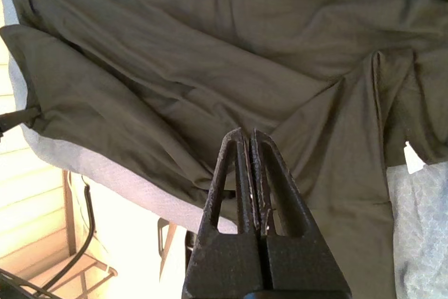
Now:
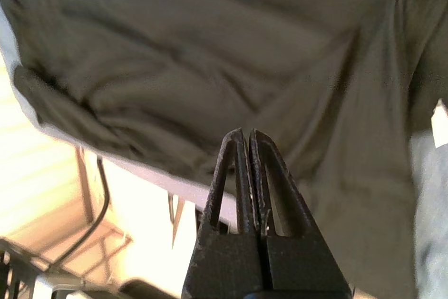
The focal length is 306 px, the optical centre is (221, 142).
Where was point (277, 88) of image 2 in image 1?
[274, 124]
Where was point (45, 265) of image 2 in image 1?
[34, 291]
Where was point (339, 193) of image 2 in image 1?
[328, 216]
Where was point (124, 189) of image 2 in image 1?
[112, 216]
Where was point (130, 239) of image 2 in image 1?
[113, 272]
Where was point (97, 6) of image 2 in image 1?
[115, 46]
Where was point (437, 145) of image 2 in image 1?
[408, 177]
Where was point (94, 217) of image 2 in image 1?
[77, 249]
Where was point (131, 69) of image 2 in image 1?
[141, 102]
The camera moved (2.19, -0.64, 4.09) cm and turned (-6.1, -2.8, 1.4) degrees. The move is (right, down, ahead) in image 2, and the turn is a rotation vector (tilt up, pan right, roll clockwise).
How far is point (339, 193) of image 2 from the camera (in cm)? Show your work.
In image 1: (328, 216)
Lens distortion: small
With the camera's turn undone = (328, 216) rotated by (6.1, 2.8, -1.4) degrees = (344, 181)
Shift in y = 181 - 193 = -12 px
Pixels from centre = 181 - 142 = 39 px
Depth = (focal length * move down - pixels from centre * move ahead) / shift = (306 * (-0.64) - 39 * 4.09) / (-12) = (-195.84 - 159.51) / (-12) = -355.35 / (-12) = 29.6 cm
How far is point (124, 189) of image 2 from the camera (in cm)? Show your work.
In image 1: (112, 216)
Lens distortion: small
With the camera's turn undone = (112, 216) rotated by (6.1, 2.8, -1.4) degrees = (132, 184)
Shift in x = 132 - 124 = 8 px, too small to triangulate
Estimated depth ≈ 156.4 cm
